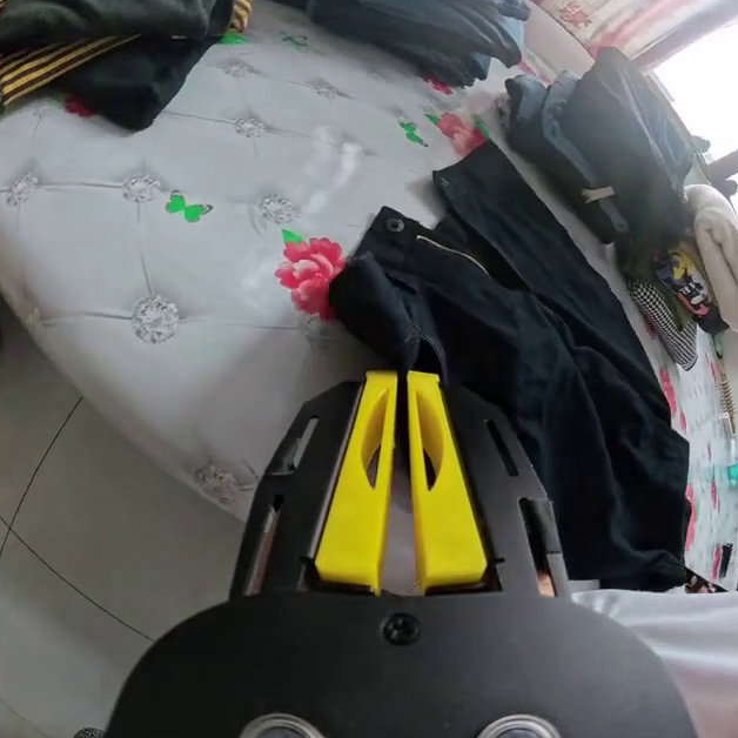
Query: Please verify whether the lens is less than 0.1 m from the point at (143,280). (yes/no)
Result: no
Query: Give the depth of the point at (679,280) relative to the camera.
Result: 0.557 m
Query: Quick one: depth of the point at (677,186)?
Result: 0.450 m
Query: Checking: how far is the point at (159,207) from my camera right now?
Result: 0.228 m
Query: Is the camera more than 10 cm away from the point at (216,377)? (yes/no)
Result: yes
